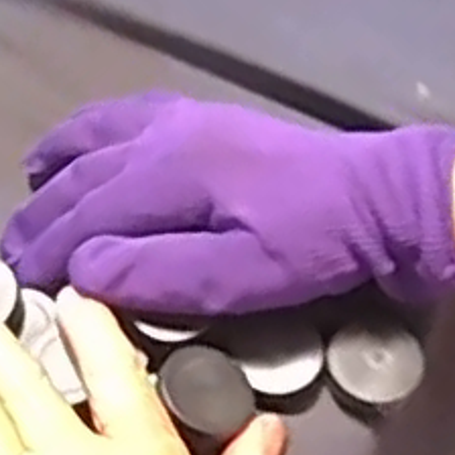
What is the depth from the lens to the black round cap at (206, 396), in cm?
39.3
